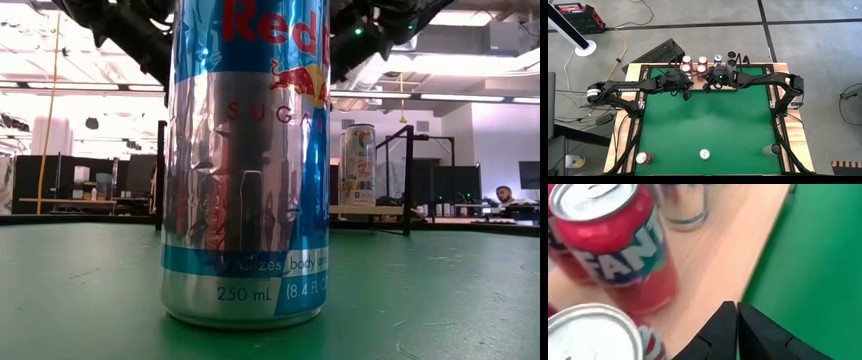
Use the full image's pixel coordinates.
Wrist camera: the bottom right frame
which farther the point at (x=761, y=354) vs the light-wood shelf board @ (x=716, y=238) = the light-wood shelf board @ (x=716, y=238)
3D distance between the light-wood shelf board @ (x=716, y=238) and the point at (x=845, y=316) = 15.8 centimetres
3D dist the point at (x=724, y=240) to the point at (x=635, y=353) = 20.3 centimetres
range to the point at (x=724, y=240) = 29.6 centimetres
depth reading for the point at (x=850, y=265) = 32.0 centimetres
